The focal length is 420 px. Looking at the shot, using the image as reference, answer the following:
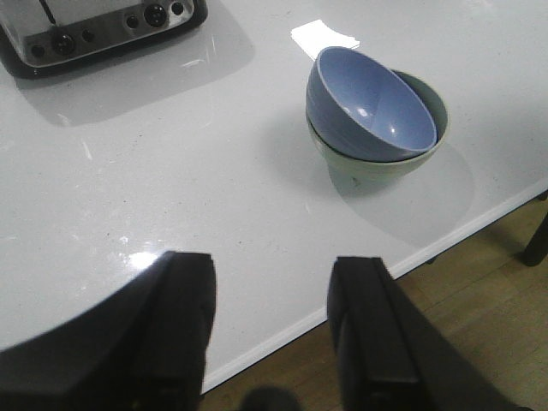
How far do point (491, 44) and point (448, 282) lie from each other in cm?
75.0

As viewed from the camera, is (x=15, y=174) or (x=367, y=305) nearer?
(x=367, y=305)

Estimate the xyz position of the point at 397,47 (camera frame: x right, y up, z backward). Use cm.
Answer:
(16.2, 18.3, -55.5)

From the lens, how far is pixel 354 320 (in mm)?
88

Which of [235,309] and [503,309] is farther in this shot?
[503,309]

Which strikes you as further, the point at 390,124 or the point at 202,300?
the point at 390,124

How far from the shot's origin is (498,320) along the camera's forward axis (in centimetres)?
106.3

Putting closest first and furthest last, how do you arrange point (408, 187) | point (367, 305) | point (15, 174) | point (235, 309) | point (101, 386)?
point (101, 386) → point (367, 305) → point (235, 309) → point (408, 187) → point (15, 174)

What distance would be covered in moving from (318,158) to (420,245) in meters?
0.135

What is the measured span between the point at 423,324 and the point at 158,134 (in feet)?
1.412

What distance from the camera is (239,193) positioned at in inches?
16.58

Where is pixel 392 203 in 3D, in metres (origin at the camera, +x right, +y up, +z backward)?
(0.114, -0.016, -0.407)

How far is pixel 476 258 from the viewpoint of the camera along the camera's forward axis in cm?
116.5

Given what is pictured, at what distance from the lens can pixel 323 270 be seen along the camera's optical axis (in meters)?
0.367

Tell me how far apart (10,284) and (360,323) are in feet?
1.256

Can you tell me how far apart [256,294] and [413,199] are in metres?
0.178

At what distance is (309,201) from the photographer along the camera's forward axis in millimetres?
412

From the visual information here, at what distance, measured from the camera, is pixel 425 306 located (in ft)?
3.583

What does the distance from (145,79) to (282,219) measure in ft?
0.903

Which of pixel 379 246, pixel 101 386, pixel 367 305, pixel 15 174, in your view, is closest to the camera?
pixel 101 386

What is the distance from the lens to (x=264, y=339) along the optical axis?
1.087 feet

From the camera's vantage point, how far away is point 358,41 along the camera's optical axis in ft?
1.860

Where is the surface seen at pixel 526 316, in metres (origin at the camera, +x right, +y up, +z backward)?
(0.633, -0.327, -1.065)
